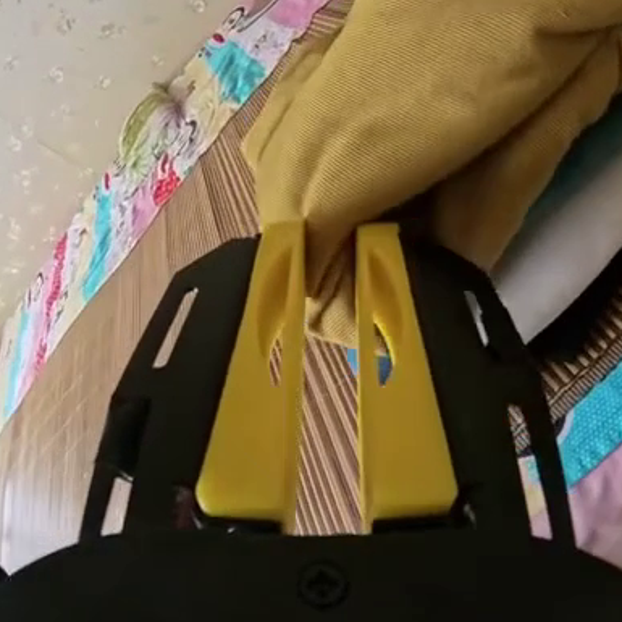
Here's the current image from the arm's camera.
In this image, the depth of pixel 49,475 is roughly 0.88m.
Pixel 201,92 and pixel 142,55 differ in depth, and the closer of them is pixel 201,92.
Between pixel 49,475 and pixel 25,333, the distance is 1.01m.
As the crow flies, pixel 63,29 to pixel 201,92 is 0.67m.
The range from the camera to pixel 63,29 is 1.28m.
Going straight from pixel 196,73 to pixel 88,52 covers 0.45m.
Pixel 25,333 is at a depth of 1.65m.
